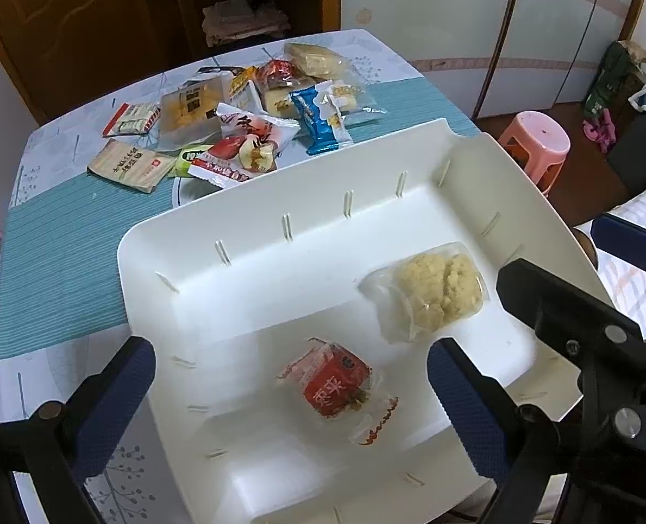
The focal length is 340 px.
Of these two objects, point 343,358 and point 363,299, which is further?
point 363,299

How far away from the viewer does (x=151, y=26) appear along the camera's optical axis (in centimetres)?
102.4

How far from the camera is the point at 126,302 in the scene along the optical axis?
178 millimetres

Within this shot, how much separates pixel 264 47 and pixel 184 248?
1.411ft

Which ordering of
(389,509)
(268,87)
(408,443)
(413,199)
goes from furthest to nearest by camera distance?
(268,87)
(413,199)
(408,443)
(389,509)

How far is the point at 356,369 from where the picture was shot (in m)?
0.226

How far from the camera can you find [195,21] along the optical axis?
3.523 ft

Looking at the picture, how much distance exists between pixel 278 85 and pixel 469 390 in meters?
0.390

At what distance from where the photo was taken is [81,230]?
0.307 meters

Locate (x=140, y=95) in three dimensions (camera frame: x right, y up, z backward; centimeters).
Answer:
(-28.4, 26.6, -42.5)

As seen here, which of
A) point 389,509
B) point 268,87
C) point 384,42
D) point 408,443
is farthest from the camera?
point 384,42

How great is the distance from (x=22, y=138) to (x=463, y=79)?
76.74 inches

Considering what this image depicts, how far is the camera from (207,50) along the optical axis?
1236mm

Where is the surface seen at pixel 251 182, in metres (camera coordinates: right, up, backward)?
(-0.050, 0.056, -0.228)

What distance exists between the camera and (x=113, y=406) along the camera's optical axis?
0.237 ft

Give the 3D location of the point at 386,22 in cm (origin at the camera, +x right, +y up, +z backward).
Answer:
(21.9, 73.9, -83.4)

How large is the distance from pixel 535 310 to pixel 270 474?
0.711 feet

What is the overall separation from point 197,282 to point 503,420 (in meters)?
0.263

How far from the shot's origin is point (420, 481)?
7.82 inches

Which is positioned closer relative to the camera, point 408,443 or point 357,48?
point 408,443

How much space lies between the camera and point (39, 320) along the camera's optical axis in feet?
0.837

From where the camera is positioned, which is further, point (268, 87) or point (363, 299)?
point (268, 87)

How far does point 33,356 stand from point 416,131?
1.413 ft
